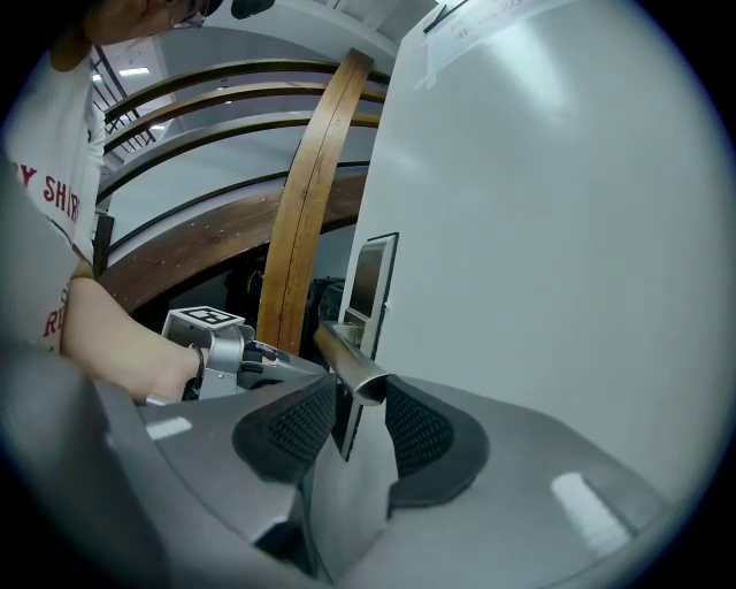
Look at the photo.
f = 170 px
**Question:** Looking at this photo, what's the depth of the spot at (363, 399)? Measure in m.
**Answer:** Approx. 0.102 m.

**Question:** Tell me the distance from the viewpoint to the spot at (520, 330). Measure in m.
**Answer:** Approx. 0.078 m.

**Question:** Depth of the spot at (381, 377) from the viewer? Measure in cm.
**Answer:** Approx. 10.3 cm.

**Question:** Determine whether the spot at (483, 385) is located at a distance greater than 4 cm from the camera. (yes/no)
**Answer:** Yes.

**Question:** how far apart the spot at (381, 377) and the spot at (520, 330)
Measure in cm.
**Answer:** Approx. 8.8 cm.

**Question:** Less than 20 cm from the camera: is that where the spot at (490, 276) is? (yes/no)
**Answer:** Yes.

